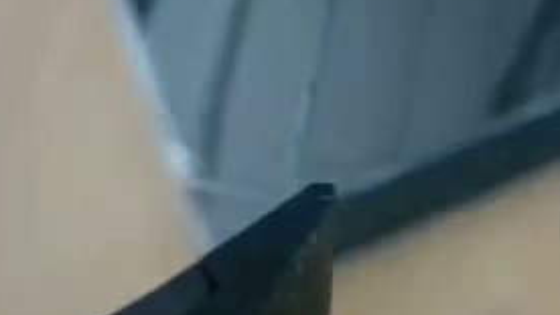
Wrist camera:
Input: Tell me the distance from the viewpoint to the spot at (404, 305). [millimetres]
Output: about 150 millimetres
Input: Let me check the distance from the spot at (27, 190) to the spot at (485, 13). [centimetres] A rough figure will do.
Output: about 12 centimetres
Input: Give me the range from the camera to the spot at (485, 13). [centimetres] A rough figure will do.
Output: about 17 centimetres
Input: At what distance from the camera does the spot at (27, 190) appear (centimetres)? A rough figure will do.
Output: about 16 centimetres
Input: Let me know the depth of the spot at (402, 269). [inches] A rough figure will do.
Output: about 6 inches
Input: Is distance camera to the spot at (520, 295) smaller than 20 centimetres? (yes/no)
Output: yes
